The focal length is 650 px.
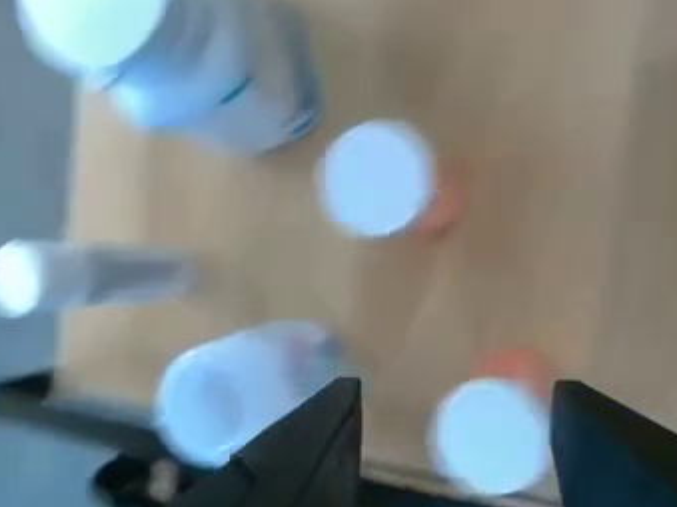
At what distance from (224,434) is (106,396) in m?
0.102

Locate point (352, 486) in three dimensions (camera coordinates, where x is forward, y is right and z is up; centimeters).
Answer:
(9.1, 0.2, -3.3)

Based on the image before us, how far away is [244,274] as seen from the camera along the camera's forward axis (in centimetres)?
22.9

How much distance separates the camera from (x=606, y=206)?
0.188m

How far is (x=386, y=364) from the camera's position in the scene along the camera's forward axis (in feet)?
0.695

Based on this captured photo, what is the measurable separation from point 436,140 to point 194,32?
0.082m

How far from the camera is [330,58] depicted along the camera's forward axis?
217 millimetres

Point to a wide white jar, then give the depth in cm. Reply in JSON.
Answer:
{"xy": [160, 30], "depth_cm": 14.8}

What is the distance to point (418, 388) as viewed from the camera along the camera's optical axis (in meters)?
0.208

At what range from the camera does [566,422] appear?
0.092m

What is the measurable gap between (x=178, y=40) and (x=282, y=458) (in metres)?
0.111

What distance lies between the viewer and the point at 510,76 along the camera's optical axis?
197 mm

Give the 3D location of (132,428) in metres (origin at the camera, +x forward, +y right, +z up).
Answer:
(0.228, -0.070, -0.061)

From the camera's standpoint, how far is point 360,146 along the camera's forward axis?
150 millimetres

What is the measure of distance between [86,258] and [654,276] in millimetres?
265

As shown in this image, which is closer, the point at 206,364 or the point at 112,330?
the point at 206,364

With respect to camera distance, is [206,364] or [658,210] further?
[658,210]

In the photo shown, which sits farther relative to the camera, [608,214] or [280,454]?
[608,214]
